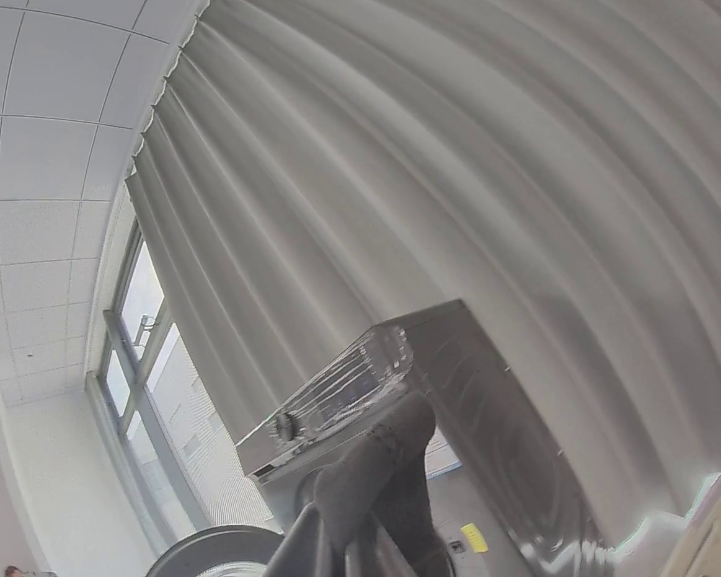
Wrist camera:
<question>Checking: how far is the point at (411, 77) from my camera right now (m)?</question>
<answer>Roughly 0.9 meters.</answer>
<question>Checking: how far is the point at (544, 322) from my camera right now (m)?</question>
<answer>Roughly 0.8 meters.</answer>
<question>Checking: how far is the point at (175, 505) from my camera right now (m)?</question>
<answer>Roughly 2.4 meters.</answer>
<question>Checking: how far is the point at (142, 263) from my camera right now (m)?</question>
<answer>Roughly 2.4 meters.</answer>
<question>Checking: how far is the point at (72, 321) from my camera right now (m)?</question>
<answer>Roughly 2.5 meters.</answer>
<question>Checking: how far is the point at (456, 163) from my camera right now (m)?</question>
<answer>Roughly 0.8 meters.</answer>
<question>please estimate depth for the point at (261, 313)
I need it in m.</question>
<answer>Roughly 1.2 meters.</answer>
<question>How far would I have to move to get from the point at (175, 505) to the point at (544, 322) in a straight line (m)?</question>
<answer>Roughly 3.5 meters.</answer>
